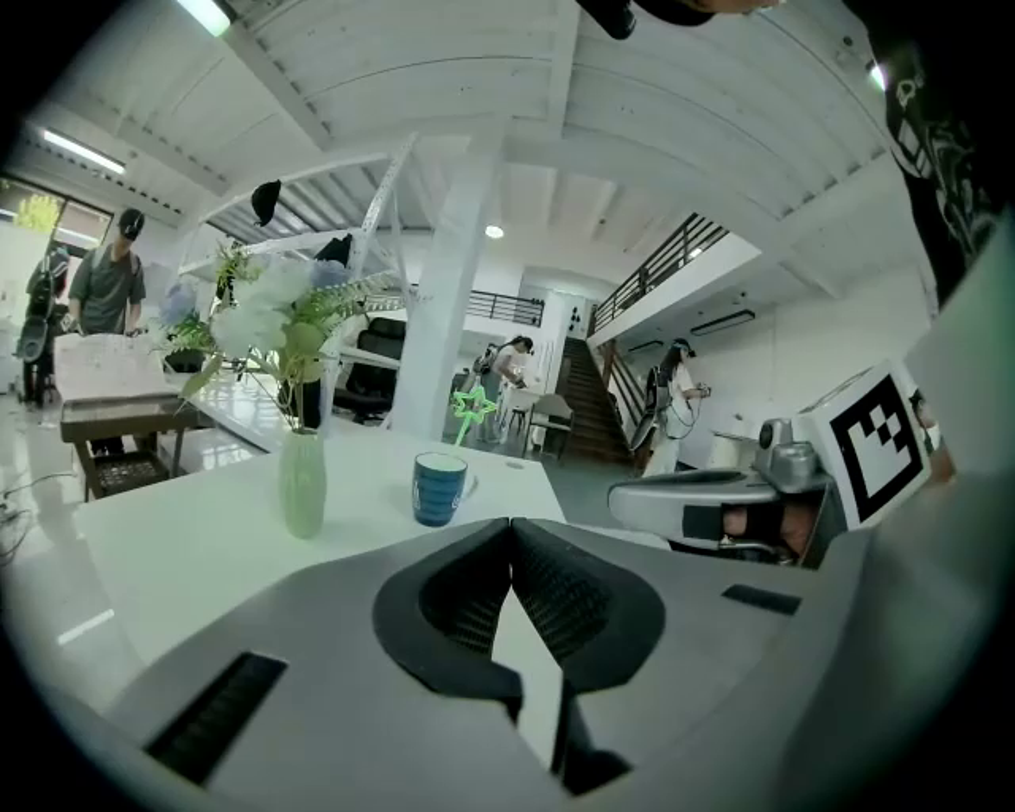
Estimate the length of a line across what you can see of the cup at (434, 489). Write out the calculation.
Actual size ≈ 7.6 cm
Opposite edges: (413, 487), (462, 492)
Size in the image = sqrt((462 - 413)^2 + (492 - 487)^2) = 49 px
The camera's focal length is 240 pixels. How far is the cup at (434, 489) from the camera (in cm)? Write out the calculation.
Distance from the camera = focal length * actual size / size in the image = 240 * 7.6 / 49 = 37.2 cm
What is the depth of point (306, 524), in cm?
23.4
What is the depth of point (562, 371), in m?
3.61
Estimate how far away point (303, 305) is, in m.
0.17
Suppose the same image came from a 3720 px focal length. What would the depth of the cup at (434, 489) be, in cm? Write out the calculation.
Distance from the camera = focal length * actual size / size in the image = 3720 * 7.6 / 49 = 577.0 cm
